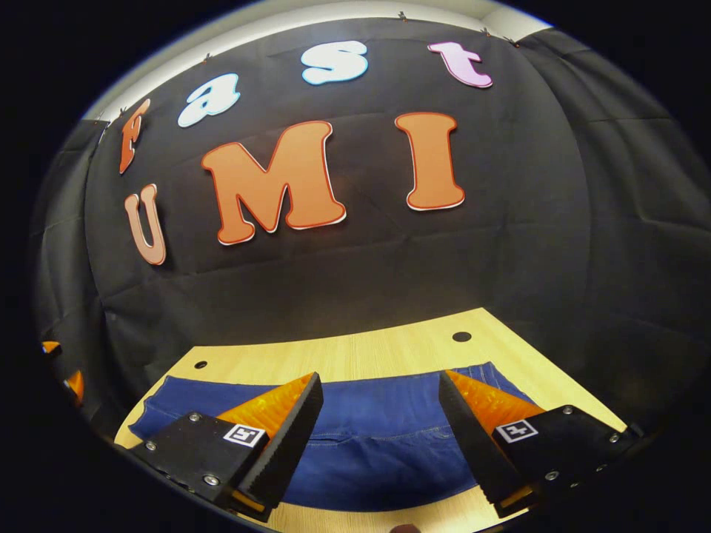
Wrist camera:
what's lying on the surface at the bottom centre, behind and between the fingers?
It's a folded piece of blue denim, likely a pair of jeans.
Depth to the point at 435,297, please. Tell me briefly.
Looks like 62.5 centimetres.
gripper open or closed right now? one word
open
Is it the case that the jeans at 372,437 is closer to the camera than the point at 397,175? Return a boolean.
True
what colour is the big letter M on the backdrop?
orange with a red edge
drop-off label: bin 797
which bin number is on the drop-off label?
bin 797
